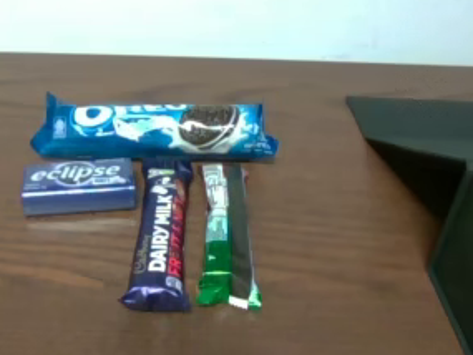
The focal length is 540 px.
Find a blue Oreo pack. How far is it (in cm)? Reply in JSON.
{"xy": [213, 131], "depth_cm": 40.9}
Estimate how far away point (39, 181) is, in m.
0.376
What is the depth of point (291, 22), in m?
0.613
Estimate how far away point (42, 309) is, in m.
0.316
